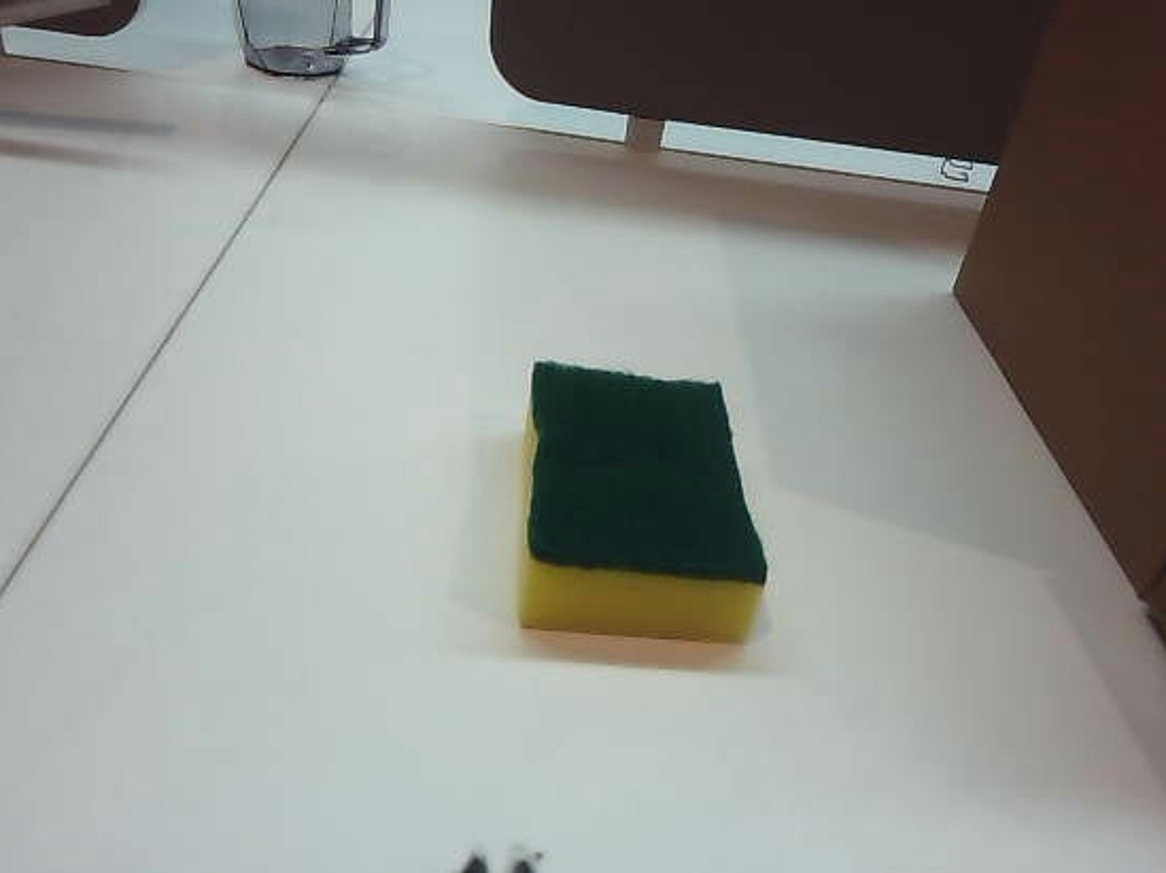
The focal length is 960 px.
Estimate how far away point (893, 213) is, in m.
0.603
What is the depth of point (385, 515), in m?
0.313
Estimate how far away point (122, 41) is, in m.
0.653
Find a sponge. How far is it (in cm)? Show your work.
Pixel: (642, 536)
Opposite edges: (526, 494), (747, 509)
Span in pixels = √((747 - 526)² + (509 - 494)²) = 222 px
Actual span ≈ 6.8 cm
Depth = focal length × actual span / span in pixels = 960 × 6.8 / 222 = 29.4 cm
